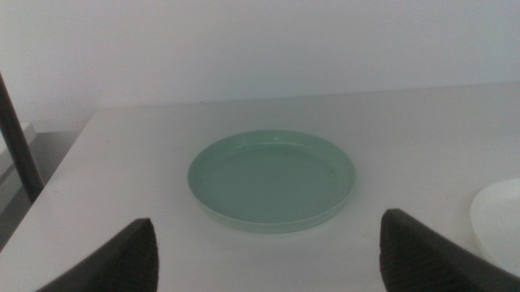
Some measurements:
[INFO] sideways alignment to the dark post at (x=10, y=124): 264 millimetres to the left
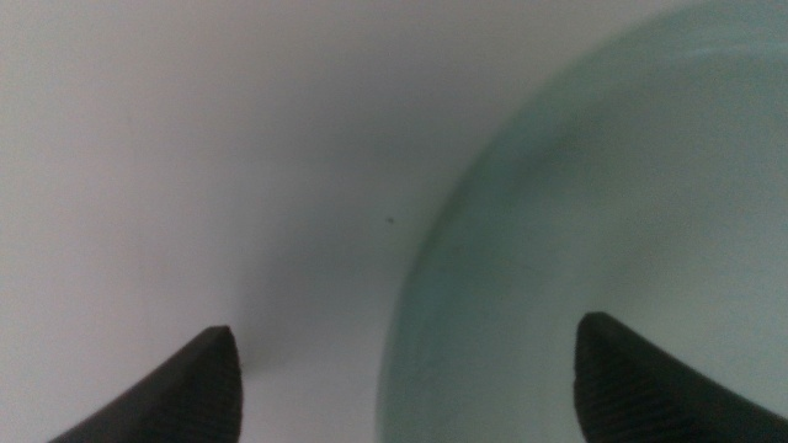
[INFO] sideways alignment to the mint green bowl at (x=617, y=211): 49 millimetres to the right
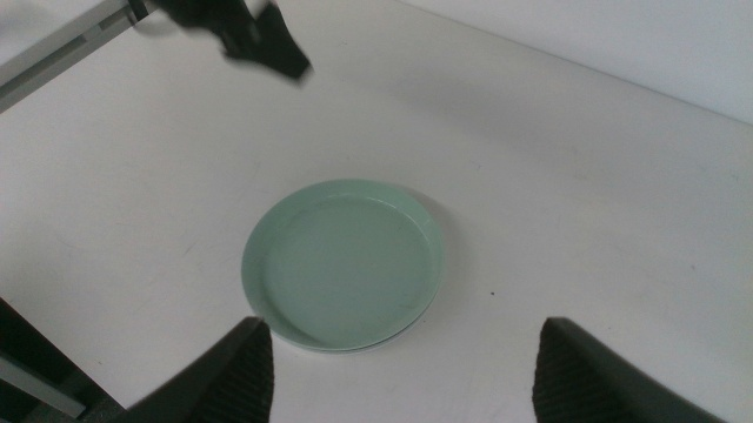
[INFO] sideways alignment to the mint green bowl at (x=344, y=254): 37 millimetres to the left
